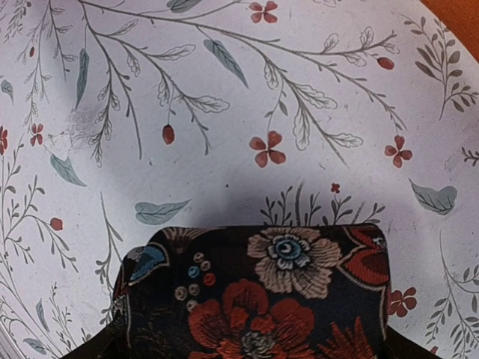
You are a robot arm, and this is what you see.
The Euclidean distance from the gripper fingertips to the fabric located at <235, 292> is 1.9 inches.
